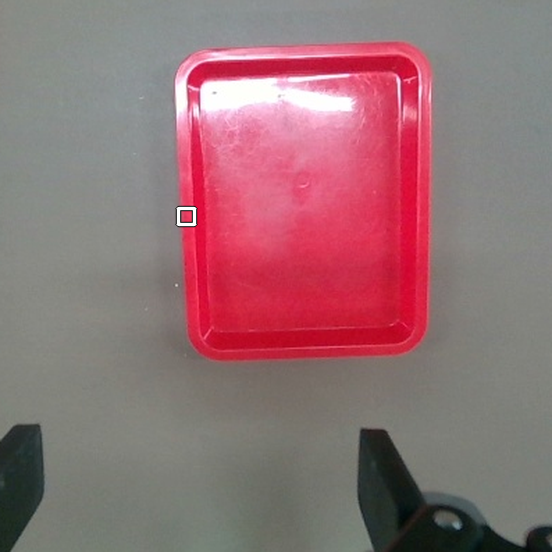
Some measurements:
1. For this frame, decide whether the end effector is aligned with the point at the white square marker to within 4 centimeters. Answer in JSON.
{"value": false}
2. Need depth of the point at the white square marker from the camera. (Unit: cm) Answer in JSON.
{"value_cm": 57.4}
